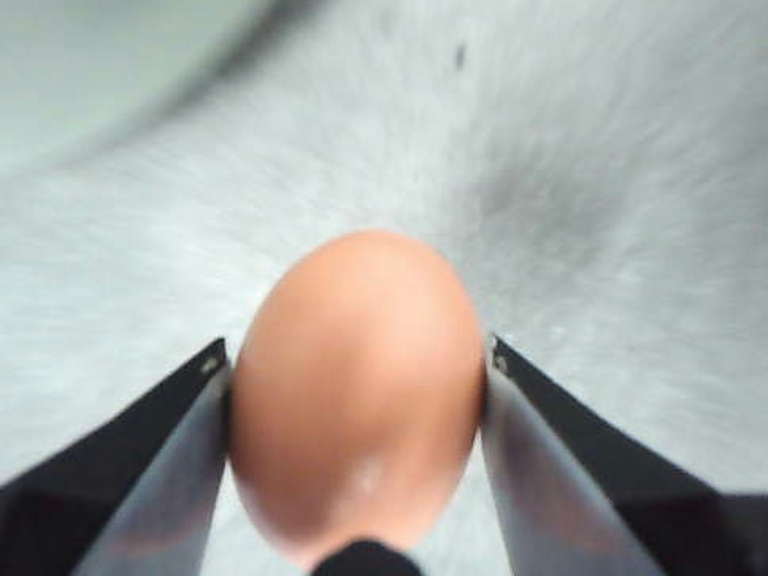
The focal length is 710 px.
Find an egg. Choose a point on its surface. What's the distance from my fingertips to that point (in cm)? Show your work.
Where the fingertips would meet: pixel (354, 356), depth ≈ 13.4 cm
Egg: pixel (359, 383), depth ≈ 10.4 cm
Ahead = object depth - fingertip depth = 10.4 - 13.4 = -3.0 cm
Right of the fingertips ≈ 0.1 cm
Down from the fingertips ≈ -0.2 cm
Total distance = √(ahead² + right² + down²) = √((-3.0)² + 0.1² + (-0.2)²) = 3.0 cm
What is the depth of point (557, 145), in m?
0.208
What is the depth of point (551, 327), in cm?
20.8
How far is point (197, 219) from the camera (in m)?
0.223
